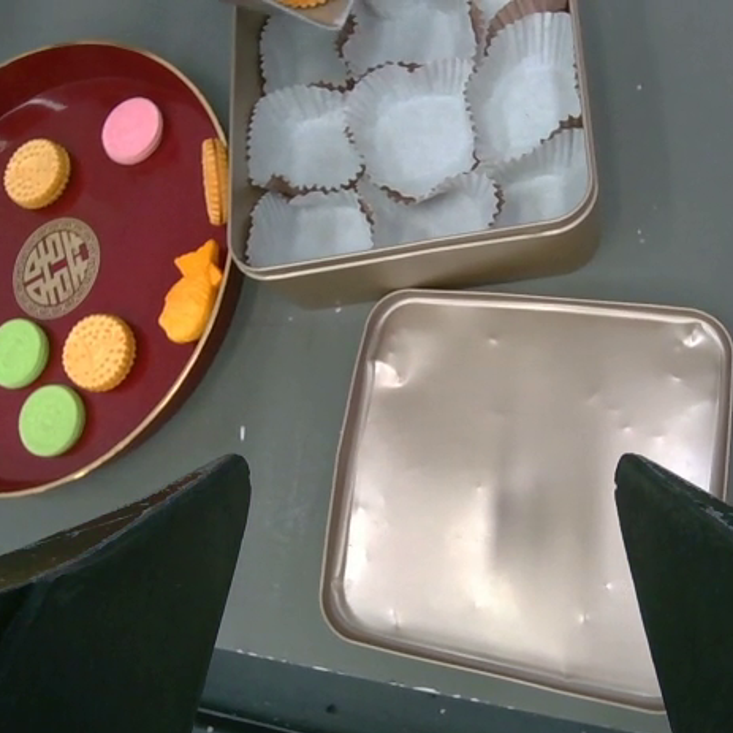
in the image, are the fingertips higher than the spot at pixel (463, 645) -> yes
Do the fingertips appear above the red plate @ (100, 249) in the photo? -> no
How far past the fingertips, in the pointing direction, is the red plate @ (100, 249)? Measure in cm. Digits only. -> 24.6
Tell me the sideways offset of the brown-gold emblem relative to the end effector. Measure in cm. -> left 25.4
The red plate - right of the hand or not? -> no
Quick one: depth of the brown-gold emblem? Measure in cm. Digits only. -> 40.9
